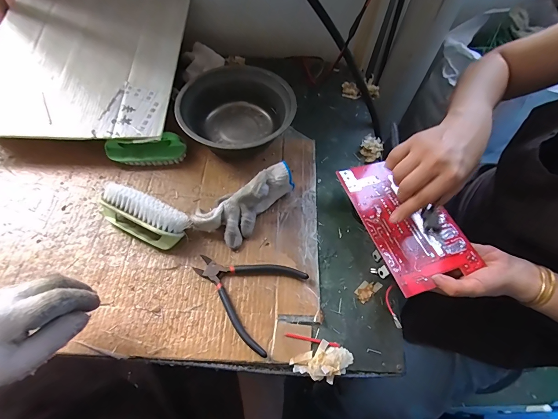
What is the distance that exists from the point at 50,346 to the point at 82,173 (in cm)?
28.8

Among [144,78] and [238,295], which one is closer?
[238,295]

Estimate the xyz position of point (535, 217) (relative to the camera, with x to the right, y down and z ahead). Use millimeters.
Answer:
(363, 12, 431)

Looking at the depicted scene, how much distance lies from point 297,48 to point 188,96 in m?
0.41

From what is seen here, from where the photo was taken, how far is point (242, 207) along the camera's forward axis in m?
0.43

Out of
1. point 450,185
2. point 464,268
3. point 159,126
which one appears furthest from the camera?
point 159,126

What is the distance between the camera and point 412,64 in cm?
74.4

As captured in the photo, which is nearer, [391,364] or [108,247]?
[391,364]

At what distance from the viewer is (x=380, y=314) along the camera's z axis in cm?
40.1

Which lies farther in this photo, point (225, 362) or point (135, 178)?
point (135, 178)

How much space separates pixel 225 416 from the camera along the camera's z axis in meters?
0.51

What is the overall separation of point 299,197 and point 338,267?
0.12 meters

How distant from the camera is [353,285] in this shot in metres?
0.42

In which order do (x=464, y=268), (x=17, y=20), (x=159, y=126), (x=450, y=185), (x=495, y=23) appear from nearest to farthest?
(x=450, y=185) < (x=464, y=268) < (x=159, y=126) < (x=17, y=20) < (x=495, y=23)

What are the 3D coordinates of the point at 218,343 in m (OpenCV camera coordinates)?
(-0.073, 0.163, 0.371)

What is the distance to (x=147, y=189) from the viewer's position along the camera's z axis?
475mm

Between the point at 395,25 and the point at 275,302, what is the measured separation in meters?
0.69

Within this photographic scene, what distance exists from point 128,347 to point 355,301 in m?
0.29

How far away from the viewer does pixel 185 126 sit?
46.9cm

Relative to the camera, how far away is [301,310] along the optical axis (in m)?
0.40

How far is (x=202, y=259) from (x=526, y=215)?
47.1cm

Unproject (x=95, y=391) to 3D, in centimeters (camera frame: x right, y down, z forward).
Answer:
(-29.9, 29.8, 49.8)

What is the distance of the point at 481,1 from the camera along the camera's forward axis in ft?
2.65
